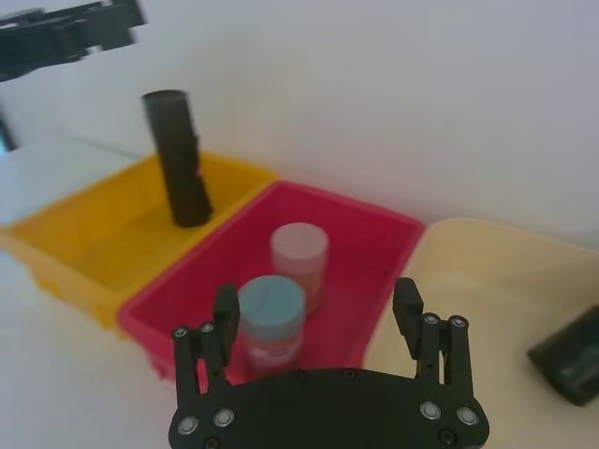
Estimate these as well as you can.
1. For this image, determine the depth of the surface at (x=195, y=350). Reply in plain English.
That's 14.6 cm.
2. Can you tell how far the surface at (x=272, y=184) is from the camera? Reply in plain English.
42.5 cm, roughly.
3. what depth is the blue-lidded jar at (x=270, y=312) at
Reply in plain English.
Somewhere near 25.7 cm.
4. Q: distance between the pale pink jar at (x=299, y=251) and the blue-lidded jar at (x=270, y=312)? Reply in plain English.
Estimated: 7.2 cm.
5. Estimate how far from the lens the pale pink jar at (x=299, y=251) is. Reply in plain English.
The depth is 31.4 cm.
6. how far away is the surface at (x=553, y=338) from the camera in this shot
Reply in plain English.
The camera is 30.7 cm from the surface at (x=553, y=338).
